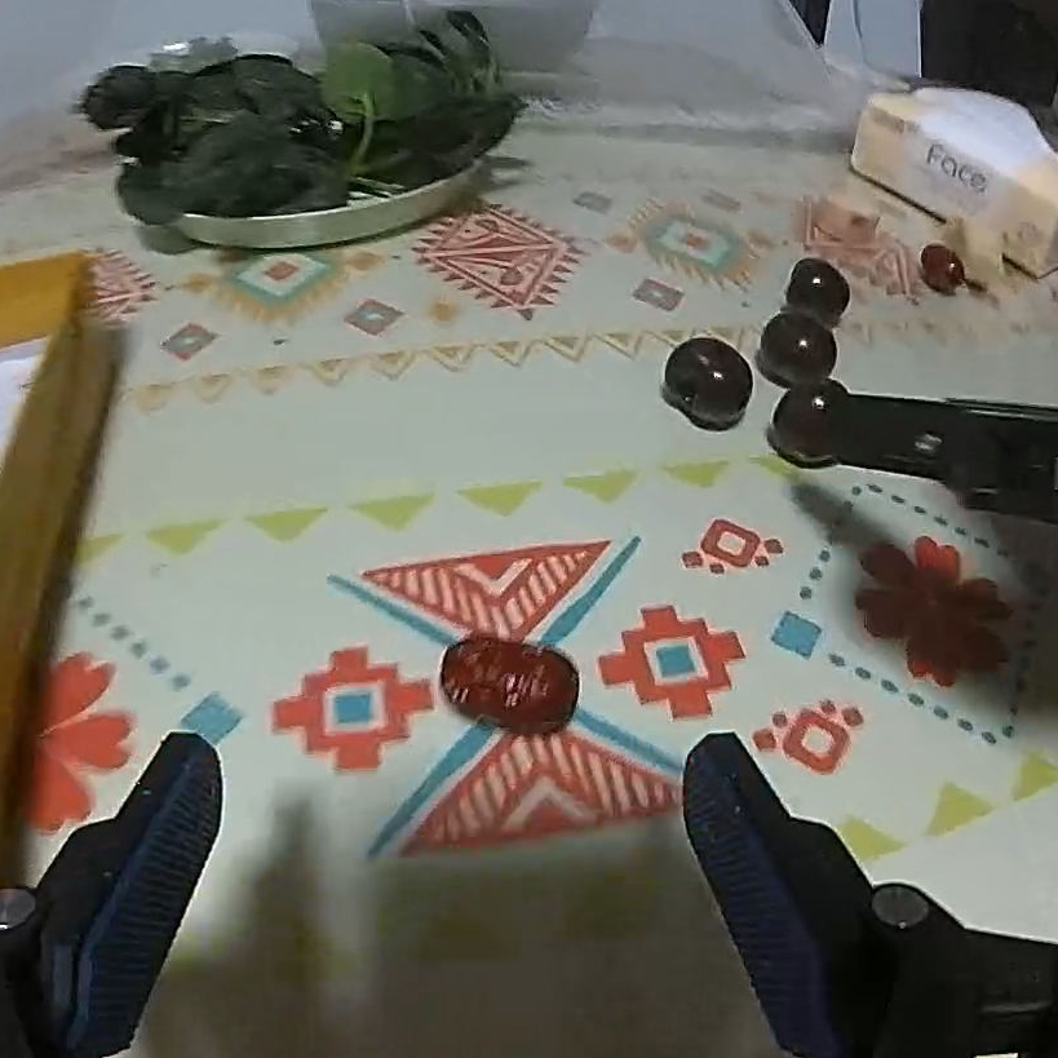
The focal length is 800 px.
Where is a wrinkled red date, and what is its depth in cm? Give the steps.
Location: (509, 677)
Endpoints: (440, 675), (578, 698)
Size in the image = √((578 - 440)² + (698 - 675)²) = 140 px
Real size ≈ 3.1 cm
Depth = focal length · real size / size in the image = 800 · 3.1 / 140 = 17.7 cm
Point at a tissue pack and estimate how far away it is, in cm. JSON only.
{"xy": [972, 177], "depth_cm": 33.7}
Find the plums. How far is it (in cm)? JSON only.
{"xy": [707, 384], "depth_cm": 23.6}
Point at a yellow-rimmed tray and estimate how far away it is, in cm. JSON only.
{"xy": [25, 487], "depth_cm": 18.7}
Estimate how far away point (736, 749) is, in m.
0.104
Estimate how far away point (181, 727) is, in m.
0.179
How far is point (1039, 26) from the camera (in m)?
1.022
